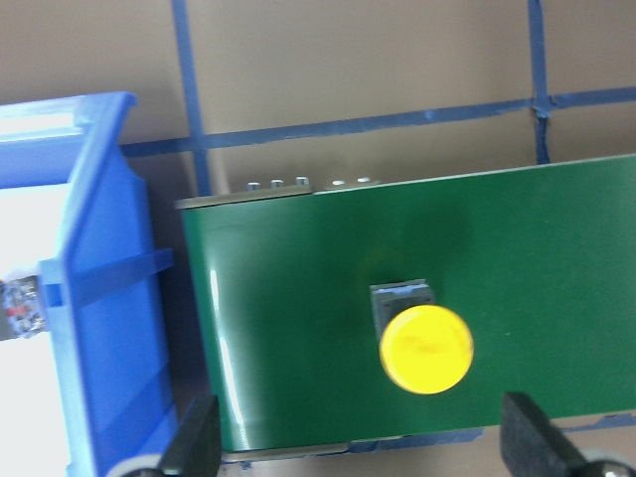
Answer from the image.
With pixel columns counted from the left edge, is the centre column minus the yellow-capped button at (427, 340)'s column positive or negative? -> negative
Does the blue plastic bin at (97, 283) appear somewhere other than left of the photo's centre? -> no
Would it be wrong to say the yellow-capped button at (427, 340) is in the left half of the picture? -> yes
